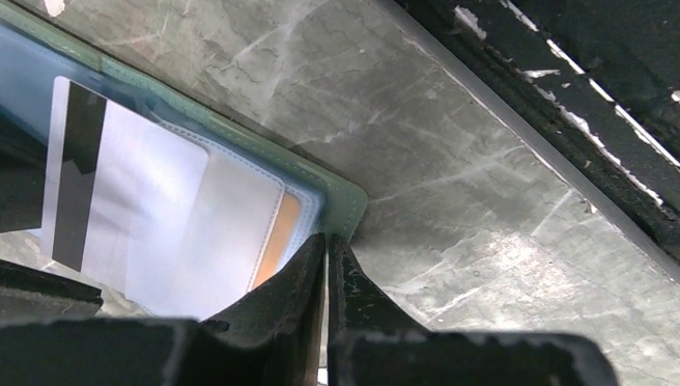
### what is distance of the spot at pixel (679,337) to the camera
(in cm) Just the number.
12.6

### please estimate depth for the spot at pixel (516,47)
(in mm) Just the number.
107

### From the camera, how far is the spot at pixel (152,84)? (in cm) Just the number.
15.1

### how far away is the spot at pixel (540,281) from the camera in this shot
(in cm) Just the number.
13.5

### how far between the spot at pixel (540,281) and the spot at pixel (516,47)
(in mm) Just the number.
70

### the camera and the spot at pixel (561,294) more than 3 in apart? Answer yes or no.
yes

